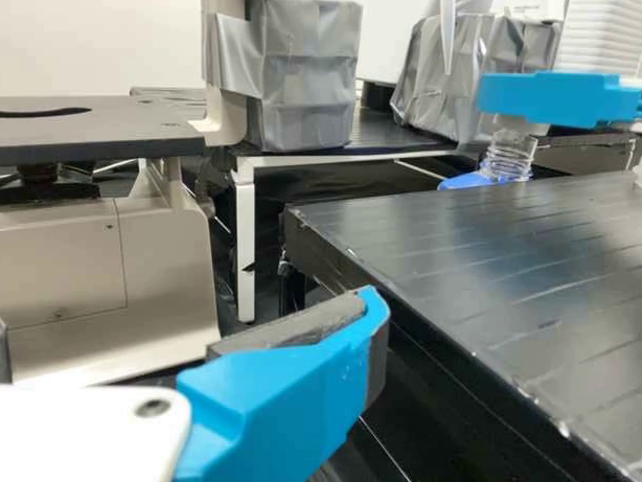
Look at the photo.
**Question:** Depth order question: does the surface at (519, 458) come after the surface at (278, 74) going away from the camera? Reply YES or NO.
**Answer:** NO.

**Question:** Say the depth of the surface at (264, 232). [centimetres]
**Answer:** 59.2 cm.

**Question:** The surface at (91, 256) — depth? [centimetres]
**Answer:** 31.7 cm.

**Question:** Quick one: the surface at (145, 320) or the surface at (619, 366), which is farther out from the camera?
**Answer:** The surface at (145, 320).

**Question:** From where this photo was taken, how far away is the surface at (605, 390)? [centimetres]
**Answer:** 12.7 cm.

**Question:** Find the distance between the surface at (145, 320) and the surface at (91, 256). [centimetres]
**Answer:** 6.5 cm.

**Question:** distance the surface at (605, 390) and the surface at (519, 458)
[centimetres]
**Answer:** 3.0 cm.

